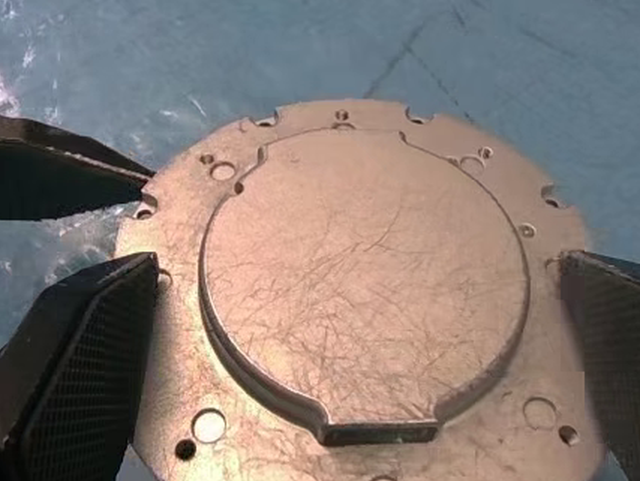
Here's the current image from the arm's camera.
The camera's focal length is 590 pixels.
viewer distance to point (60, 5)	0.229 metres
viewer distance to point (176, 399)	0.090 metres
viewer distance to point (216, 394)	0.090 metres
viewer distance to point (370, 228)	0.103 metres
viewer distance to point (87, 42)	0.216 metres
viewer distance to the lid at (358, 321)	0.092 metres
